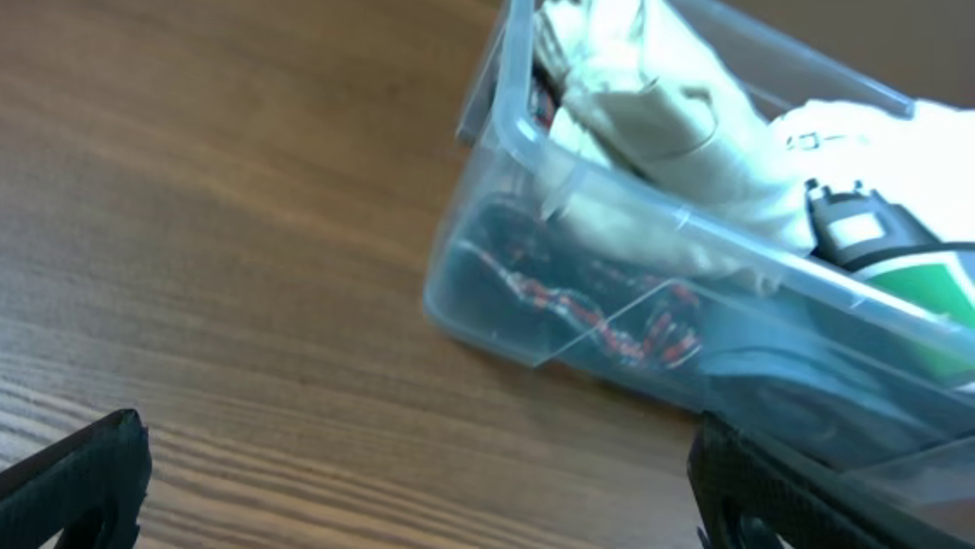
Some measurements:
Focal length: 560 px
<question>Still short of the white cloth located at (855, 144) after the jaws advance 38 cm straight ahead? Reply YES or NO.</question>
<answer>NO</answer>
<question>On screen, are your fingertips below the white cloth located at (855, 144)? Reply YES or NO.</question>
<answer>YES</answer>
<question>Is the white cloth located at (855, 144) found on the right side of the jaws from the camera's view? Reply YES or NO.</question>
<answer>YES</answer>
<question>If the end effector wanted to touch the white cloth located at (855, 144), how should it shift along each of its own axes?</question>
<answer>25.7 cm right, 2.2 cm down, 25.2 cm forward</answer>
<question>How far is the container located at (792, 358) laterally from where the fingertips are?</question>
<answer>18.2 cm right</answer>
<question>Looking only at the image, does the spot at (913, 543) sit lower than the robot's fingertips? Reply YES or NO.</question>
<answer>YES</answer>
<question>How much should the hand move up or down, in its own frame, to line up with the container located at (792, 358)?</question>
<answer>10.0 cm down</answer>
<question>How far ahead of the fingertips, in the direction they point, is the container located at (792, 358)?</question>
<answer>15.0 cm</answer>
